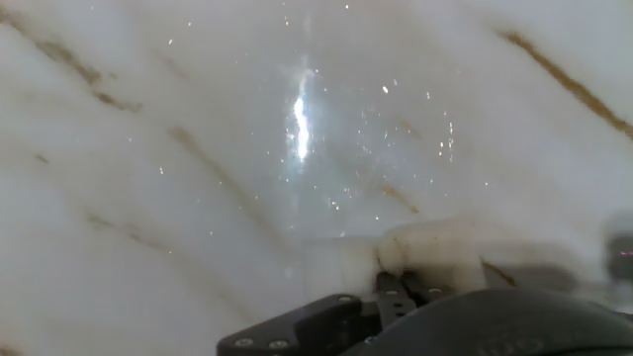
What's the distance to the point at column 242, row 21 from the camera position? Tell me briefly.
Somewhere near 23.8 centimetres.
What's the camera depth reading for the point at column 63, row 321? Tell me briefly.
Close to 23.7 centimetres.
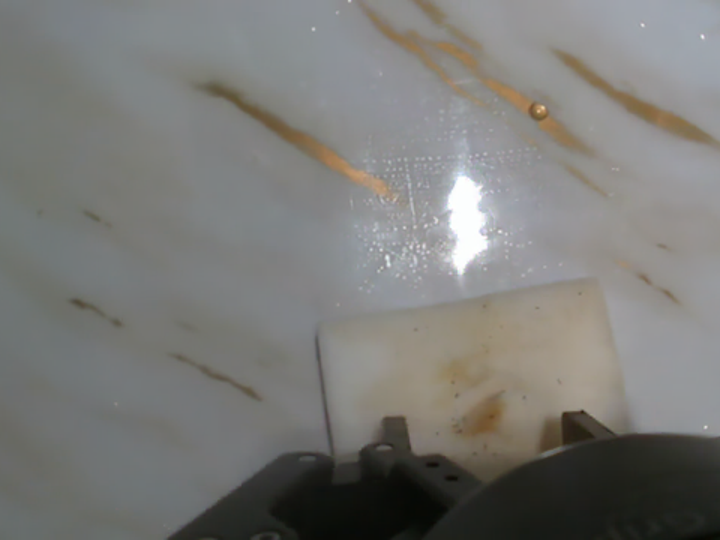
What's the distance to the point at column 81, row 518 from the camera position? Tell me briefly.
Somewhere near 25.3 centimetres.
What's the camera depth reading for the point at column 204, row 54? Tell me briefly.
Close to 27.1 centimetres.
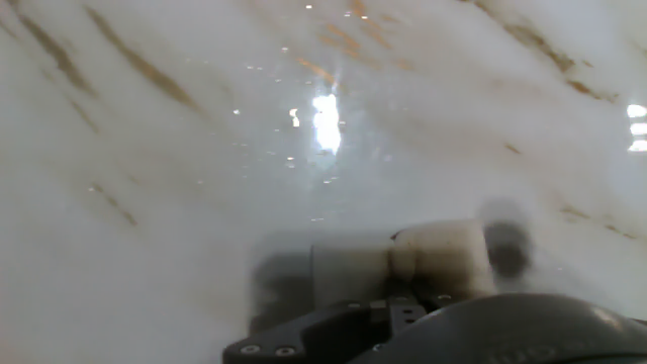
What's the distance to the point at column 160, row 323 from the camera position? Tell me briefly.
Somewhere near 22.1 centimetres.
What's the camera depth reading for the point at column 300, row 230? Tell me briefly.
Close to 22.6 centimetres.
